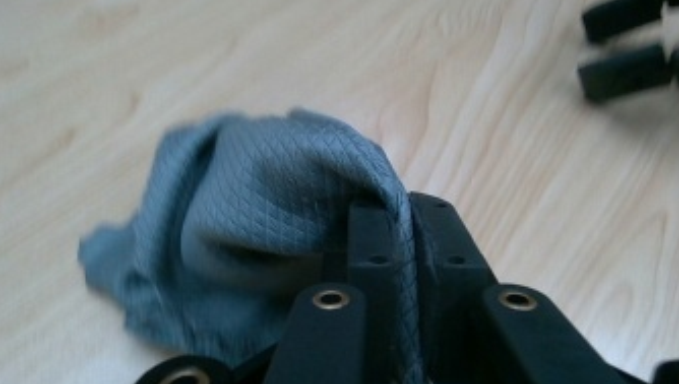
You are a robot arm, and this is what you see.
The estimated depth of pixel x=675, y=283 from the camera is 0.176 metres.
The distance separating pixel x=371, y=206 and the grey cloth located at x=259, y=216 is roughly 0.027 metres.
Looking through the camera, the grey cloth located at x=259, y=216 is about 0.108 metres away.
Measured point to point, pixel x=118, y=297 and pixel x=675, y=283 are 0.215 metres apart.
